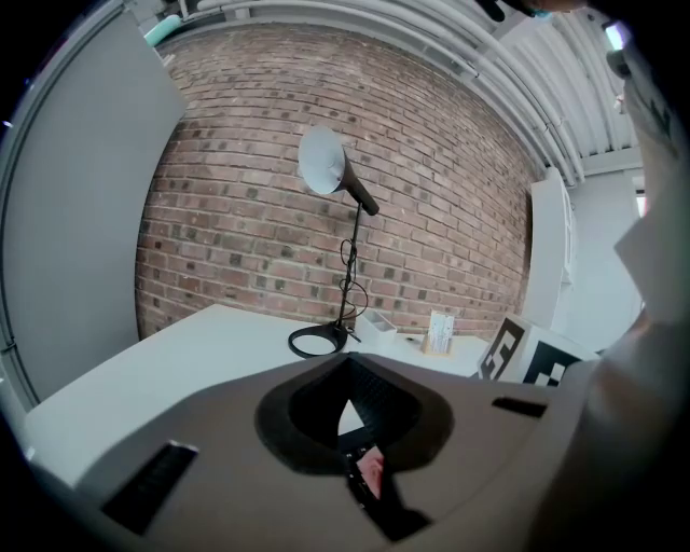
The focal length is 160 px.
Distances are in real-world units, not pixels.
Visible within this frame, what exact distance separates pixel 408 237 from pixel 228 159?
2.450 feet

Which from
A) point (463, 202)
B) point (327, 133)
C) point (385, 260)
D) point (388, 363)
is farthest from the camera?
point (463, 202)

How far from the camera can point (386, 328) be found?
520mm

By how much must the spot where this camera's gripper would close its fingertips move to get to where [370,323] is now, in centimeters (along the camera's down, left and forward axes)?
(9.7, -6.4, 36.2)

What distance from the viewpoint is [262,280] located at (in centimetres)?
51.4

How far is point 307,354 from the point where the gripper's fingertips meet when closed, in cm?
28.1

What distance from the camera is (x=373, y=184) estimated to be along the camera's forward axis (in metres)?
0.563

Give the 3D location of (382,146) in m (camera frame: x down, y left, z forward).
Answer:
(-0.520, -0.146, 0.553)

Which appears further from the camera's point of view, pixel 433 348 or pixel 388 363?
pixel 433 348

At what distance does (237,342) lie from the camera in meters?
0.317

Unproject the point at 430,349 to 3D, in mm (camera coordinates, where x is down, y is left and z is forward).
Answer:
(249, -275, 467)

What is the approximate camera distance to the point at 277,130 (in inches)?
18.18

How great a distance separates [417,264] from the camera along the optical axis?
63.6 centimetres

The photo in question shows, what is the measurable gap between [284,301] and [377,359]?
50.1 cm

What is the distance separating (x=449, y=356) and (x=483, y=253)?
622mm

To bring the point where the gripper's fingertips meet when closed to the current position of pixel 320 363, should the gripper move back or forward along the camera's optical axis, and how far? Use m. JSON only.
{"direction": "back", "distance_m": 0.022}

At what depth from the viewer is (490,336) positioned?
32.62 inches

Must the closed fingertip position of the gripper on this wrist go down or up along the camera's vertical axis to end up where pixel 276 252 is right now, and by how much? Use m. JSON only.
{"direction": "up", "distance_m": 0.124}

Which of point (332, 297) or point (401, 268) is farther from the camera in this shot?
point (401, 268)

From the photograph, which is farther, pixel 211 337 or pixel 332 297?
pixel 332 297

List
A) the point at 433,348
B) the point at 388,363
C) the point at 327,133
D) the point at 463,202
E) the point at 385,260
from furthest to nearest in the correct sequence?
the point at 463,202 → the point at 385,260 → the point at 433,348 → the point at 327,133 → the point at 388,363

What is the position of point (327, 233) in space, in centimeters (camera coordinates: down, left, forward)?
(-13.9, 6.6, 54.6)

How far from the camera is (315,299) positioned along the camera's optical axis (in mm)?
560

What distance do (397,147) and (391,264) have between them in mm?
503

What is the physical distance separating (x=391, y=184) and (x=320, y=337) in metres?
0.607

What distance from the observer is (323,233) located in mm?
544

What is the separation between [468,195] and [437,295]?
54.8 centimetres
